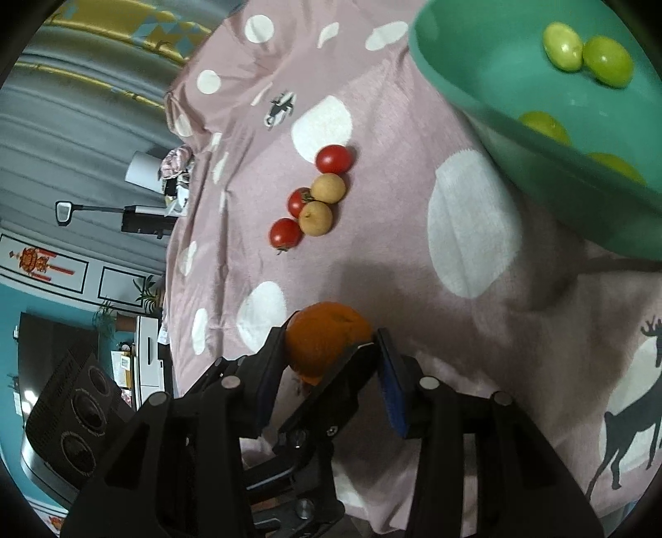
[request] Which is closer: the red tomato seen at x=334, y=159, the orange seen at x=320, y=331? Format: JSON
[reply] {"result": "orange"}
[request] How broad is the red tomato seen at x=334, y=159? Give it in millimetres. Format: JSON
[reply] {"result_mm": 30}
